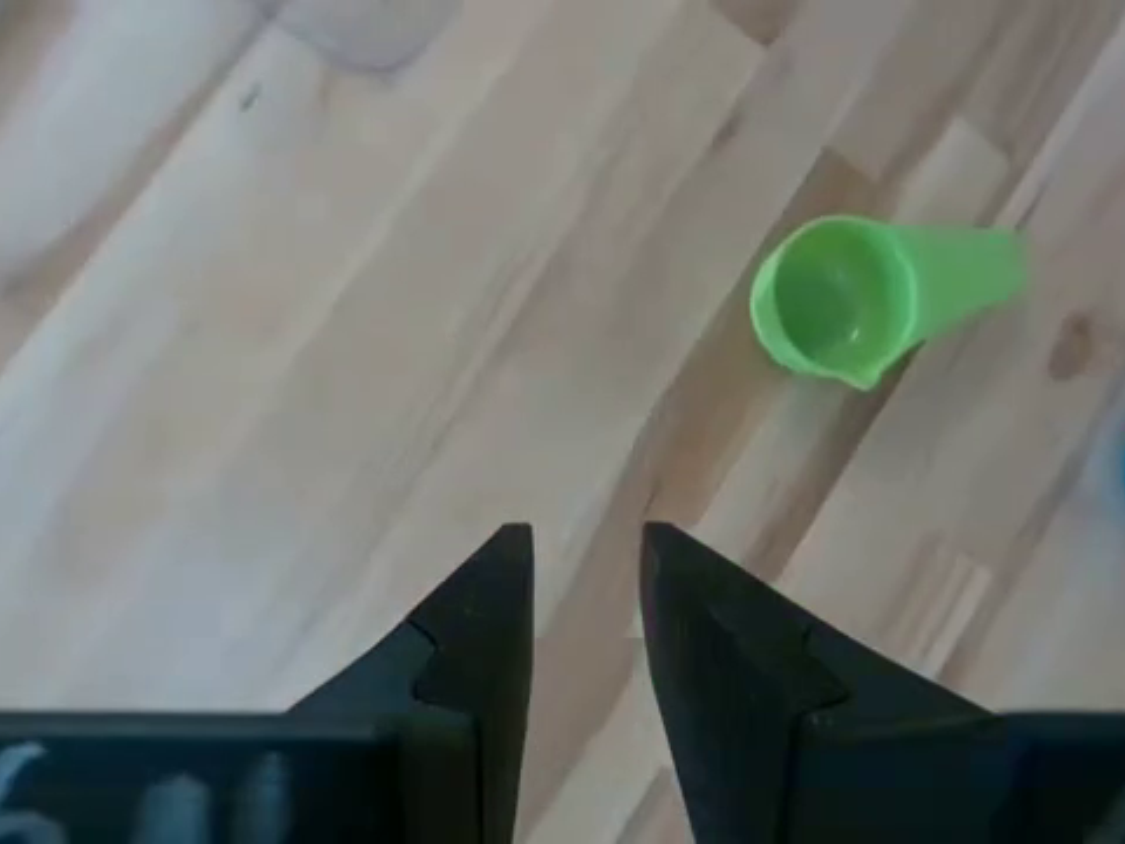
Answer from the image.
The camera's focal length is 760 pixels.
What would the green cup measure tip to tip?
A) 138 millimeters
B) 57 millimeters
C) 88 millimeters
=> C
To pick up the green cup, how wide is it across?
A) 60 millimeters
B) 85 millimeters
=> A
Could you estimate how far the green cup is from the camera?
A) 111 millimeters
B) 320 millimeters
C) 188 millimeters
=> B
